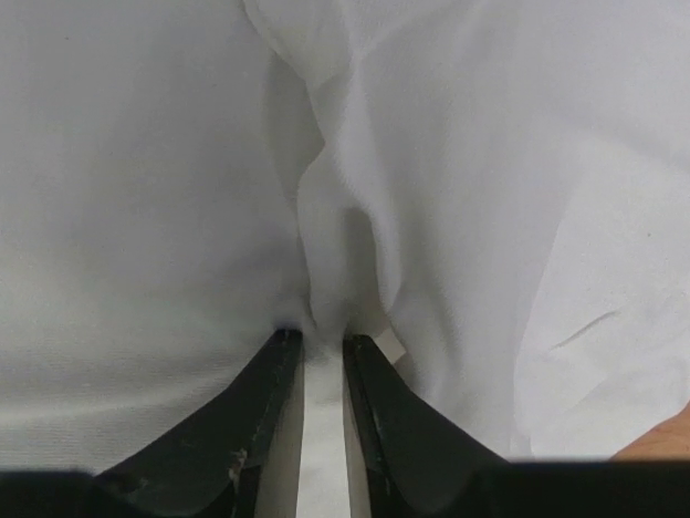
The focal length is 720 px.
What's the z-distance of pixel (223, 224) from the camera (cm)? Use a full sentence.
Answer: Pixel (223, 224) lies at roughly 12.5 cm from the camera.
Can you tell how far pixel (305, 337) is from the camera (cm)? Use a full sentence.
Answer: In camera coordinates, pixel (305, 337) has a depth of 15.2 cm.
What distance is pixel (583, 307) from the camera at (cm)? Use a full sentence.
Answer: The camera sees pixel (583, 307) at a depth of 20.2 cm.
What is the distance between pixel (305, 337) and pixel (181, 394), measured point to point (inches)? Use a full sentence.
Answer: Pixel (305, 337) and pixel (181, 394) sit about 1.1 in from each other.
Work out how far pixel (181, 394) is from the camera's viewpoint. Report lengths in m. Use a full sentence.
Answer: Pixel (181, 394) has a depth from the camera of 0.142 m.
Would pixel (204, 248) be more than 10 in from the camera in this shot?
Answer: no
